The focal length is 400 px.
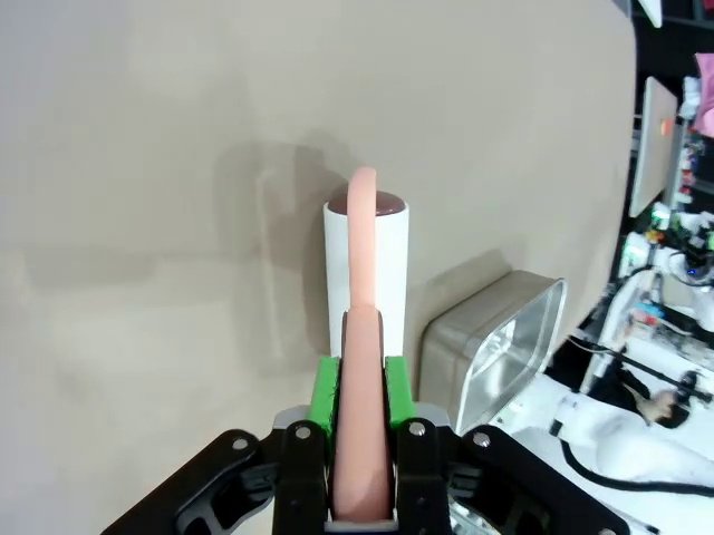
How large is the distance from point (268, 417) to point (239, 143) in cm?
16.6

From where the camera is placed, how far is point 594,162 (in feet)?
1.663

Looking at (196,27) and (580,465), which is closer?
(196,27)

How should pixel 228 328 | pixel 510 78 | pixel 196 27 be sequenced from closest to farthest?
pixel 196 27 → pixel 228 328 → pixel 510 78

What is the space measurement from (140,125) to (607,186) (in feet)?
2.269

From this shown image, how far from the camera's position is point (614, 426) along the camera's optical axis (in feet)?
2.232

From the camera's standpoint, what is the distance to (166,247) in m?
0.168

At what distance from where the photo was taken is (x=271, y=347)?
22.6 centimetres

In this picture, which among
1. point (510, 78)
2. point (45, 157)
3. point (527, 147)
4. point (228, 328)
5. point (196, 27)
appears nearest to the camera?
point (45, 157)

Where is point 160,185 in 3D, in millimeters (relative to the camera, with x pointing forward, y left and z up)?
(157, 84, 38)

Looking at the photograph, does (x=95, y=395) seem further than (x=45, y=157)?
Yes

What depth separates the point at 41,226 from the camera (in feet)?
0.414

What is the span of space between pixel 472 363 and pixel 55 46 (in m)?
0.306

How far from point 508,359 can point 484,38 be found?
0.337 m

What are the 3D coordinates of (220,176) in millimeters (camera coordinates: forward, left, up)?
(175, 62, 44)

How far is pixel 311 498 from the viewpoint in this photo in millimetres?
83

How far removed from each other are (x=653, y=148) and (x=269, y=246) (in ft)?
6.308

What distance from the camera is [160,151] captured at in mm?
152

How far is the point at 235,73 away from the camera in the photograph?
0.162m

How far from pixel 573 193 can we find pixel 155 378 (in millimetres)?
515

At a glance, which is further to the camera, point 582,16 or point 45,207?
point 582,16

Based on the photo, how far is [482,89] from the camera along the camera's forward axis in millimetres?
280

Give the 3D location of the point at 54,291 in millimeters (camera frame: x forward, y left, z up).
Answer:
(137, 127, -7)
